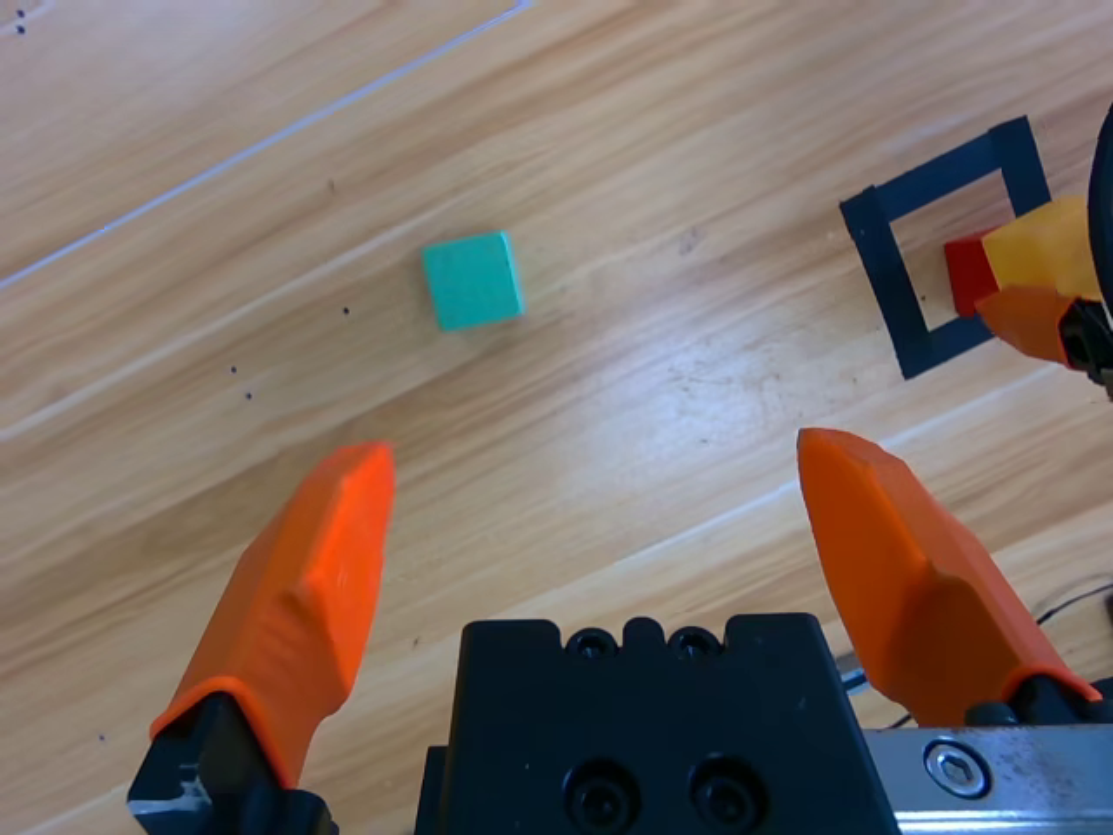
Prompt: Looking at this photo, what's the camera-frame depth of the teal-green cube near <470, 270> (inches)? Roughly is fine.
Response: 12 in

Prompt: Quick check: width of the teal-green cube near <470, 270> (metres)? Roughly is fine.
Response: 0.04 m

